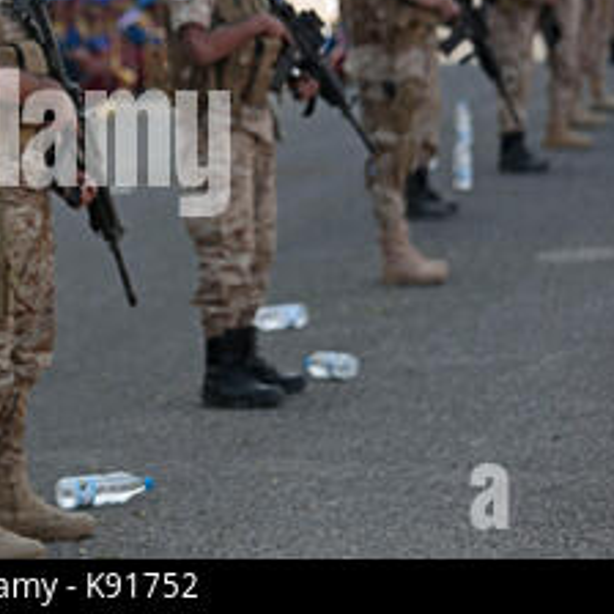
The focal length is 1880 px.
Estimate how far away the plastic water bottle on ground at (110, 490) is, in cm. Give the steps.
Opposite edges: (54, 495), (154, 484)
True size ≈ 29.5 cm
Apparent size = √((154 − 54)² + (495 − 484)²) = 101 px
Depth = focal length × true size ÷ apparent size = 1880 × 29.5 ÷ 101 = 549.1 cm
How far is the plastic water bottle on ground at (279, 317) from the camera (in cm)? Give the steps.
Opposite edges: (255, 320), (309, 314)
True size ≈ 22.8 cm
Apparent size = √((309 − 255)² + (320 − 314)²) = 54 px
Depth = focal length × true size ÷ apparent size = 1880 × 22.8 ÷ 54 = 793.8 cm
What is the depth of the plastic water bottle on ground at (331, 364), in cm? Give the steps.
Opposite edges: (304, 365), (359, 366)
True size ≈ 20.4 cm
Apparent size = √((359 − 304)² + (366 − 365)²) = 55 px
Depth = focal length × true size ÷ apparent size = 1880 × 20.4 ÷ 55 = 697.3 cm
